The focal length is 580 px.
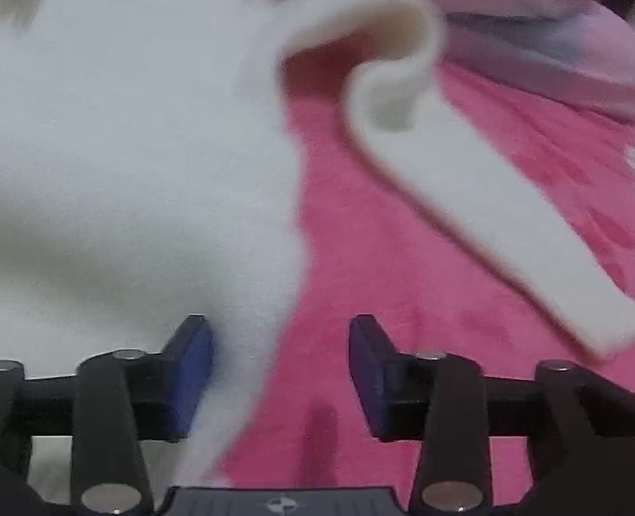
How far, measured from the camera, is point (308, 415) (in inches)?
7.15

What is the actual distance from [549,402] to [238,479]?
0.097 metres

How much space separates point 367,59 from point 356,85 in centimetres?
3.8

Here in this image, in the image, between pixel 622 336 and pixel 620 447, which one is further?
pixel 622 336

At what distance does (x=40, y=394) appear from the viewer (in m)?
0.082

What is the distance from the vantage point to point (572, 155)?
49.4 cm

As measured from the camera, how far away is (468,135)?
392 millimetres

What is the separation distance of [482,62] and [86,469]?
1.846 feet

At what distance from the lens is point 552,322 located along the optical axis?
0.278 metres

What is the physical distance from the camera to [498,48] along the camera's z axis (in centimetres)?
54.4

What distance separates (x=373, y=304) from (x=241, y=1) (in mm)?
272

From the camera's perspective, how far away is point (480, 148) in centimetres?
38.5

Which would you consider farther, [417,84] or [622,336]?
[417,84]

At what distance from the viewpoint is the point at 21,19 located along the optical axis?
0.284m

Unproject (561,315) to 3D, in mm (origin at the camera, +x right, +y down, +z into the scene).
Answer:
(122, 31, 276)

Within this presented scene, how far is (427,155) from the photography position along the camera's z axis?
1.128 feet

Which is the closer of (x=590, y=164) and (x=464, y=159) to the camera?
(x=464, y=159)

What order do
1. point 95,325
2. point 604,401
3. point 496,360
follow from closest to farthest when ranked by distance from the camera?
point 604,401 < point 95,325 < point 496,360

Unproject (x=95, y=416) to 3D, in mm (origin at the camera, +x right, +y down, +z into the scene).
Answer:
(-31, 23, 76)

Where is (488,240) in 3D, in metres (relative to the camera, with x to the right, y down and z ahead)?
(0.089, -0.008, 0.298)

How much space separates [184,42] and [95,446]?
301mm

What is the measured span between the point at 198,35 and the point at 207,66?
0.041 metres

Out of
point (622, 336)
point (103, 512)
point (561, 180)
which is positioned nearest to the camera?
point (103, 512)
